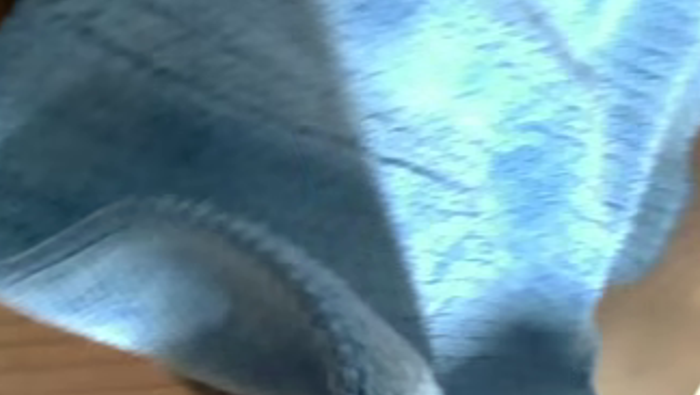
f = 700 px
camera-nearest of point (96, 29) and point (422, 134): point (96, 29)
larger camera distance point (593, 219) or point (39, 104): point (593, 219)
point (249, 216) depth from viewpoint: 15 cm
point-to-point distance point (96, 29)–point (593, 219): 19 cm
